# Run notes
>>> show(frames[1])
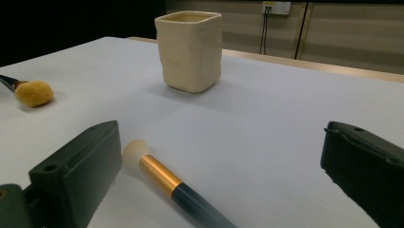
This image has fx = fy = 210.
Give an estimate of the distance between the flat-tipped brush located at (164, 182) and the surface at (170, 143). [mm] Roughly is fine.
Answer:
67 millimetres
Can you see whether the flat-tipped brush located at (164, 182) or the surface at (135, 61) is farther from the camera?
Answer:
the surface at (135, 61)
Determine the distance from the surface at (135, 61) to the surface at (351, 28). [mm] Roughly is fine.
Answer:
1300 millimetres
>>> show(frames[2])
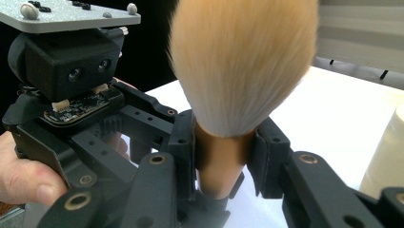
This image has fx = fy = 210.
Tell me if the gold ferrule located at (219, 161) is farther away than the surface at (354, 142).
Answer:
no
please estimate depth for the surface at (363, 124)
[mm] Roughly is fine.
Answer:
284 millimetres
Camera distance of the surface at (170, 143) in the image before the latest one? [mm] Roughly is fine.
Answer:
237 millimetres
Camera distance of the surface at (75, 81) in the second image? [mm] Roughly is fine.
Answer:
114 millimetres
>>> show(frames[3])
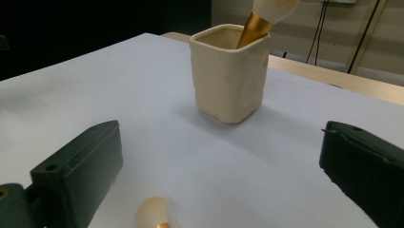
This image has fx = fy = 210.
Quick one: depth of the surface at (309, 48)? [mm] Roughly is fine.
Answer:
1354 millimetres
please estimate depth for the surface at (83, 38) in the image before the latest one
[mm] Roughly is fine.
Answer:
115 millimetres
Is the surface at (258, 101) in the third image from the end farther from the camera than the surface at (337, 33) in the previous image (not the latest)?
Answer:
no
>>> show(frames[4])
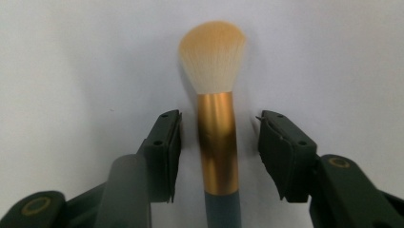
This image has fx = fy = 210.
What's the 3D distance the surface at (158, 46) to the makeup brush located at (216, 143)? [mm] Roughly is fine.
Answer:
57 millimetres
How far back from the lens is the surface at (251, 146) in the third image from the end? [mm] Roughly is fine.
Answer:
87 millimetres
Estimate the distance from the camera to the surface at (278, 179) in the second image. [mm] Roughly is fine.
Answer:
78 millimetres
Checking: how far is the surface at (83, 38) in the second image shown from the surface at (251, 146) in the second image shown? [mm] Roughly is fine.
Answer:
107 millimetres
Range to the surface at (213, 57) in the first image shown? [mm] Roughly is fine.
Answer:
318 millimetres
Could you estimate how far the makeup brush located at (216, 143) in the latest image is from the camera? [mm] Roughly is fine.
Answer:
90 millimetres
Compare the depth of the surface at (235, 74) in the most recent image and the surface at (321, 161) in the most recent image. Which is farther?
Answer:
the surface at (235, 74) in the most recent image
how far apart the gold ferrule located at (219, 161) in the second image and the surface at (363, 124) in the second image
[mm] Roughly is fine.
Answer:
292 millimetres
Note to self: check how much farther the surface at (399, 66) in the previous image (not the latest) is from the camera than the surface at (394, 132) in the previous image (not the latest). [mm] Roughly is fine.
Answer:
873 millimetres
